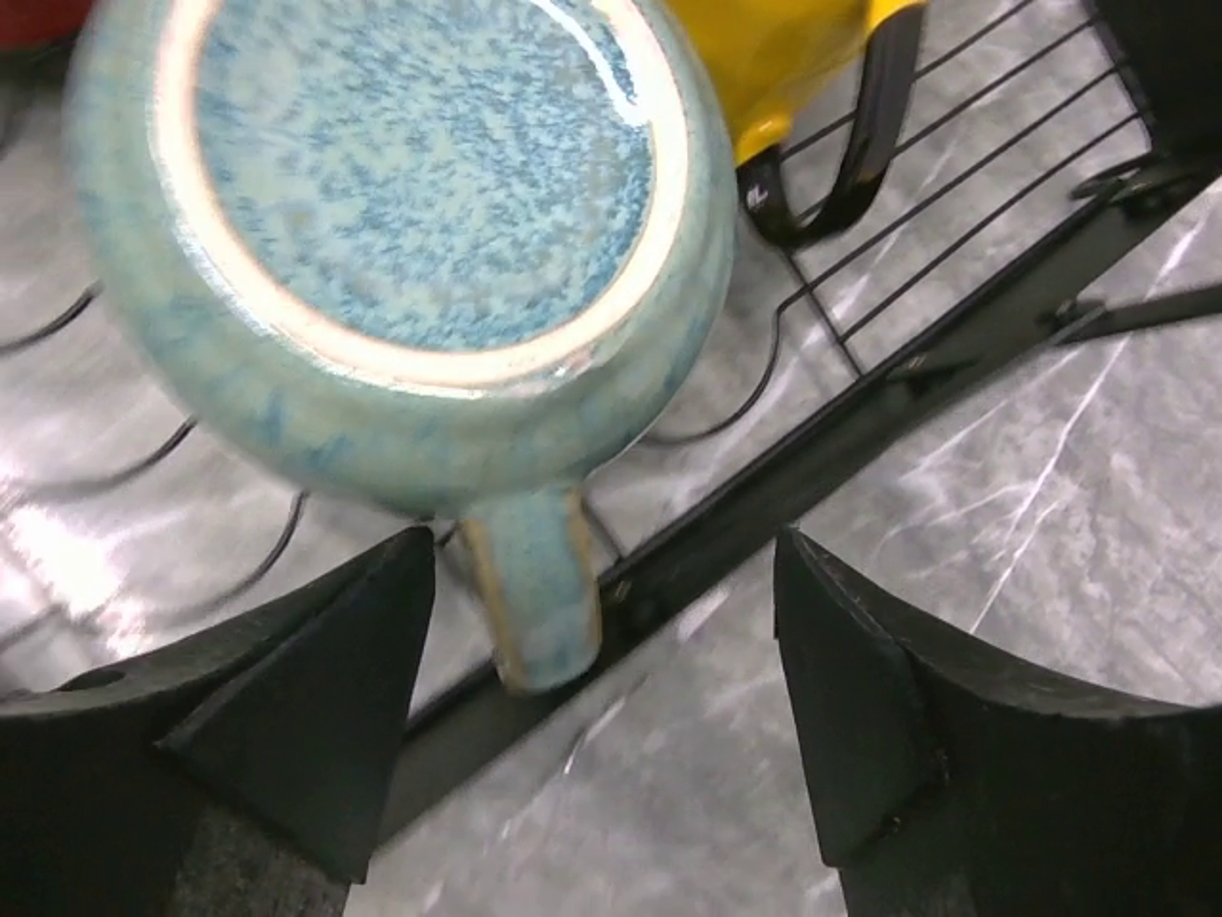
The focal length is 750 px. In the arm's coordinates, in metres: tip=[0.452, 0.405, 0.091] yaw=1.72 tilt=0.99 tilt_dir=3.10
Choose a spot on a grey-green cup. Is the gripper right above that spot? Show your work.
Grey-green cup: at (411, 211)
Going straight down, the gripper lands at: (543, 540)
Error right in the picture ≈ -0.036 m
Error up in the picture ≈ 0.047 m
Picture right, in the arm's axes = (cos(yaw), sin(yaw)) = (cos(1.72), sin(1.72)) = (-0.149, 0.989)
Picture up, in the arm's axes = (-sin(yaw), cos(yaw)) = (-0.989, -0.149)
Move = error right × picture right + error up × picture up = -0.036 × (-0.149, 0.989) + 0.047 × (-0.989, -0.149) = (-0.041, -0.043) m
Target = tip + move = (0.452, 0.405) + (-0.041, -0.043) = (0.411, 0.362) m
Distance to move = √((-0.041)² + (-0.043)²) = 0.059 m
Lined up (within 0.02 m)? 0.059 ≥ 0.02, so no
